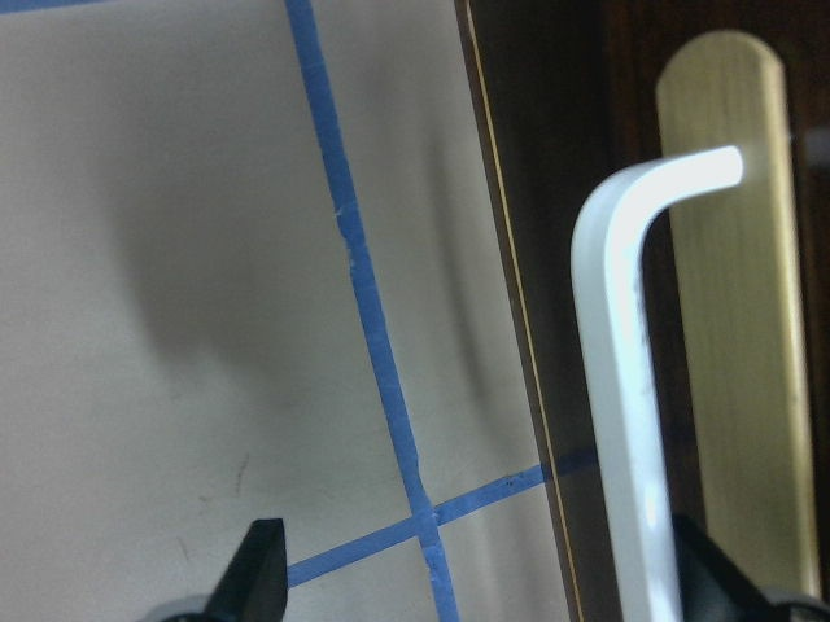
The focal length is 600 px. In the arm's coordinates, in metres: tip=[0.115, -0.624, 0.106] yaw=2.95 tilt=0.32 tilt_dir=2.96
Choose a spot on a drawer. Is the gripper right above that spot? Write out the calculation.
Drawer: pixel (558, 131)
Where the gripper would land: (368, 417)
Gap right in the image ≈ 0.056 m
Gap up in the image ≈ 0.114 m
Image right, in the arm's axes = (cos(yaw), sin(yaw)) = (cos(2.95), sin(2.95)) = (-0.982, 0.190)
Image up, in the arm's axes = (-sin(yaw), cos(yaw)) = (-0.190, -0.982)
Move = gap right * image right + gap up * image up = 0.056 * (-0.982, 0.190) + 0.114 * (-0.190, -0.982) = (-0.077, -0.101) m
Goal = tip + move = (0.115, -0.624) + (-0.077, -0.101) = (0.038, -0.725) m
Length of the move = sqrt((-0.077)^2 + (-0.101)^2) = 0.127 m
Lined up (within 0.02 m)? 0.127 >= 0.02, so no
